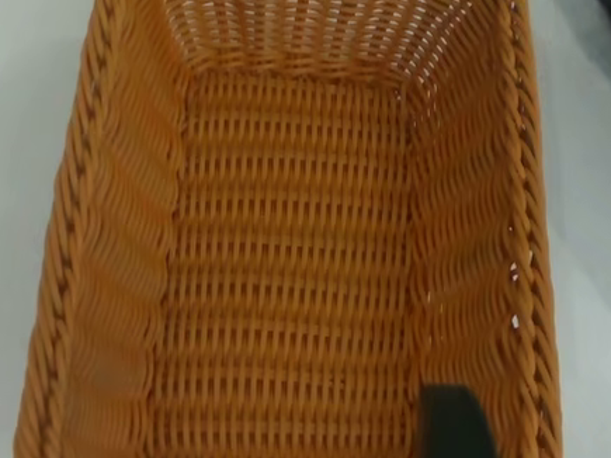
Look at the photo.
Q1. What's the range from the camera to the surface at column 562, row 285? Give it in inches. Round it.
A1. 18in

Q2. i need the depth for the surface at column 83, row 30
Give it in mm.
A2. 481mm

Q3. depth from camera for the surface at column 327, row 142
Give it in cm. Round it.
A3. 46cm

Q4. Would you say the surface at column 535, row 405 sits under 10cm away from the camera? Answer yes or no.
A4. no

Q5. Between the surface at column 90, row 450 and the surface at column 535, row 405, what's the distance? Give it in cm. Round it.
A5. 17cm

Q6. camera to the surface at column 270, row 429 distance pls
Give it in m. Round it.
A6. 0.39m

